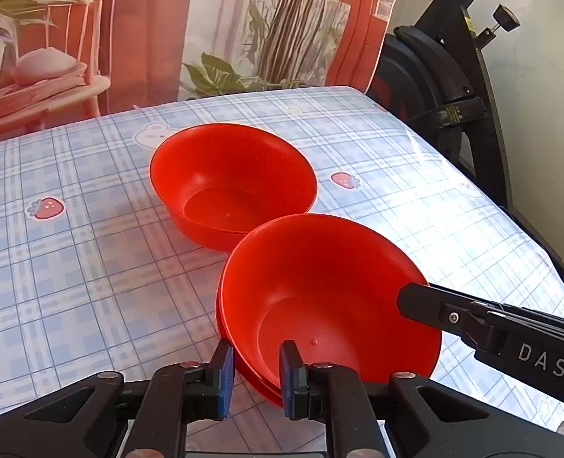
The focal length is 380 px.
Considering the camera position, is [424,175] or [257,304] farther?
[424,175]

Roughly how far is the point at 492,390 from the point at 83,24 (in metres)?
0.58

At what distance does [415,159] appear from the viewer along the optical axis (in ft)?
1.41

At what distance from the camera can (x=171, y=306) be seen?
22.4 cm

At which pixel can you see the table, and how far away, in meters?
(10, 271), 0.205 meters

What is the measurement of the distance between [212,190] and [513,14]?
2.183ft

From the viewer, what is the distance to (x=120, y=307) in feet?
0.70

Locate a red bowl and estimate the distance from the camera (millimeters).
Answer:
(326,291), 218 millimeters

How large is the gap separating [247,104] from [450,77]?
479 millimetres

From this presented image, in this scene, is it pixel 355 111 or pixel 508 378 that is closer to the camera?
pixel 508 378

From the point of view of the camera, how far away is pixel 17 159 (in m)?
0.28

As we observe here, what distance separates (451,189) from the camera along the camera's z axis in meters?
0.41

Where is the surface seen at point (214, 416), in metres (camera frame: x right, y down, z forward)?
(-0.018, 0.050, 0.090)

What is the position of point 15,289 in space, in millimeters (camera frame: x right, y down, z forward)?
(-173, 37, 199)

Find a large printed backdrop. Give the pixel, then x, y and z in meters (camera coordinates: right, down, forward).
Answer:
(151,10), at (-0.167, -0.298, 0.422)

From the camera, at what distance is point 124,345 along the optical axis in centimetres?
19.8

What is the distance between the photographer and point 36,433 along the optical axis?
0.05m

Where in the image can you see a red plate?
(222,323)

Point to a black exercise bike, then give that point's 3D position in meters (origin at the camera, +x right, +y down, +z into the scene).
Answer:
[453,86], at (0.345, -0.290, 0.660)

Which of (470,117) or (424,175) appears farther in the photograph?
(470,117)

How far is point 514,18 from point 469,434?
2.441 ft

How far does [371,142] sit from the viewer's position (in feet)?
1.39
